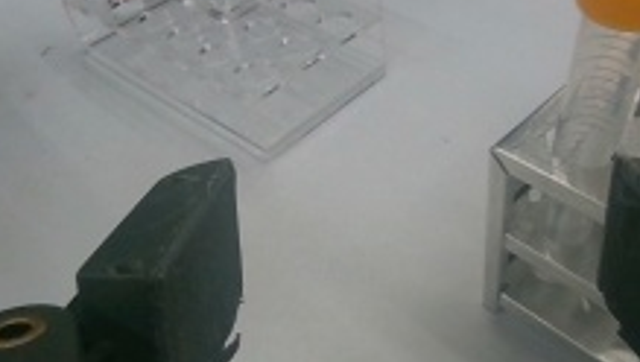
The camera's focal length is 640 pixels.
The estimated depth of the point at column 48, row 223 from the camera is 10.7 inches.
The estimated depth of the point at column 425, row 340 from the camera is 8.1 inches.
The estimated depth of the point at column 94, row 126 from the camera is 12.4 inches.
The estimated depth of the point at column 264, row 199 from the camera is 10.4 inches.
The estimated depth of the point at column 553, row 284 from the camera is 7.5 inches.
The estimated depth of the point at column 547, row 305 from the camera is 7.6 inches.
